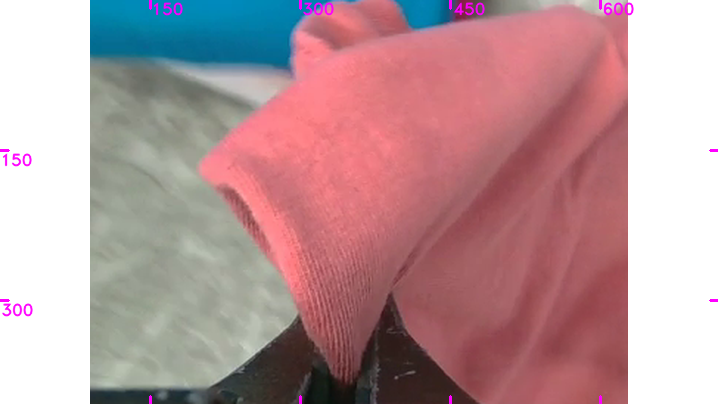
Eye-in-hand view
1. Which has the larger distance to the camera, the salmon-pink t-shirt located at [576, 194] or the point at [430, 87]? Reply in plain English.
The salmon-pink t-shirt located at [576, 194] lies farther out.
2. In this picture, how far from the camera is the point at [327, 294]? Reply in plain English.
Approximately 3.7 inches.
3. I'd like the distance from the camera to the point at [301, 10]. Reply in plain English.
9.4 inches from the camera.
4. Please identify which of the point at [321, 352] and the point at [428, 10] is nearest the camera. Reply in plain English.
The point at [321, 352] is closer to the camera.
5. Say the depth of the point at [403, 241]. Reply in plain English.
Estimated at 4.1 inches.
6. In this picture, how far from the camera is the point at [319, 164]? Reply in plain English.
It's about 3.9 inches away.
